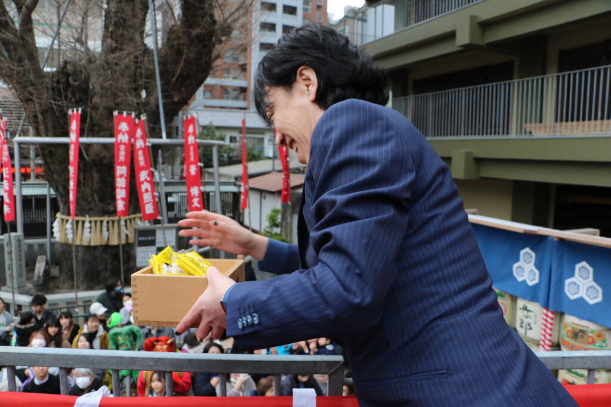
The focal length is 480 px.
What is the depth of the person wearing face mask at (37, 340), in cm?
557.4
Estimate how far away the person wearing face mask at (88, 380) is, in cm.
422.3
